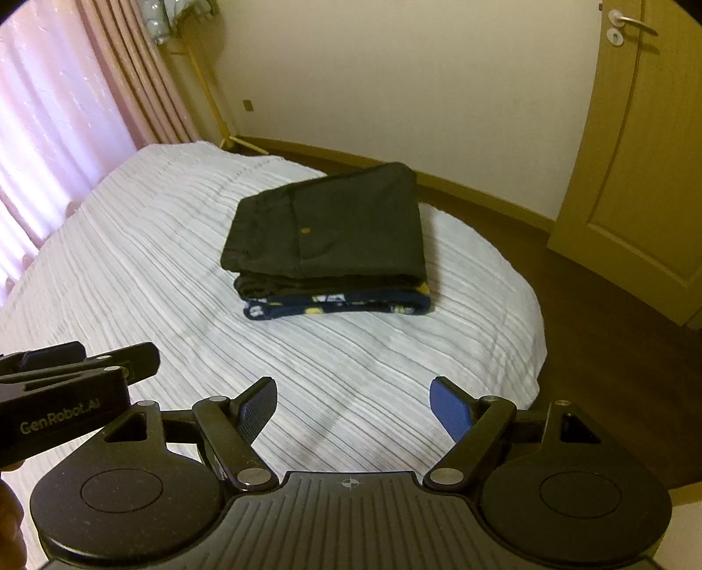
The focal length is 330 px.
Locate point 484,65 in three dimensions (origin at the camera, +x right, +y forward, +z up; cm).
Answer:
(46.4, 86.1, 85.0)

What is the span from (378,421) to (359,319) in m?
0.15

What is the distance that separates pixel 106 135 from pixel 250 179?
1.39 meters

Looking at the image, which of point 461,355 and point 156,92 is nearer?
point 461,355

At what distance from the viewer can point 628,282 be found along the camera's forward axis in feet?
3.35

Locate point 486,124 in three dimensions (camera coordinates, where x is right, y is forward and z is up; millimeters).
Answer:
(520, 1059, 702)

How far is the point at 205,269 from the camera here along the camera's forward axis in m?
0.61

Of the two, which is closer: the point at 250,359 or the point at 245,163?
the point at 250,359

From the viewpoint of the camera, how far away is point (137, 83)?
1209 mm

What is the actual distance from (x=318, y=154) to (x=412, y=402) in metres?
1.69

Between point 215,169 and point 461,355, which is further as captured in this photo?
point 215,169

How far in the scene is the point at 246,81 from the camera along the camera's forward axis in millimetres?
1558

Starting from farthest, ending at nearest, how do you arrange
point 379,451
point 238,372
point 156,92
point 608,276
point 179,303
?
point 156,92 > point 608,276 > point 179,303 > point 238,372 > point 379,451

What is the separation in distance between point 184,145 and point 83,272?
586 millimetres

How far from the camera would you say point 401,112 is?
48.94 inches

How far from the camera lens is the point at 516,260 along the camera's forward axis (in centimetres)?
124.7

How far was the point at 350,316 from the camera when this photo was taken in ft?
1.57

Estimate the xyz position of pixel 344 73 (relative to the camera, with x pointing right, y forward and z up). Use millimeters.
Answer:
(-43, 1221, 1060)

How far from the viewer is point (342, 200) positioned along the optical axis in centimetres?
46.1

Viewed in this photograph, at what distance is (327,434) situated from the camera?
400 millimetres

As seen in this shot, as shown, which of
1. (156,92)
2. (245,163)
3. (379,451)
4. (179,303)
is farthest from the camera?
(156,92)

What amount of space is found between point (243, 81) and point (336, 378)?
6.440ft

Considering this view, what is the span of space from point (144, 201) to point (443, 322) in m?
0.92
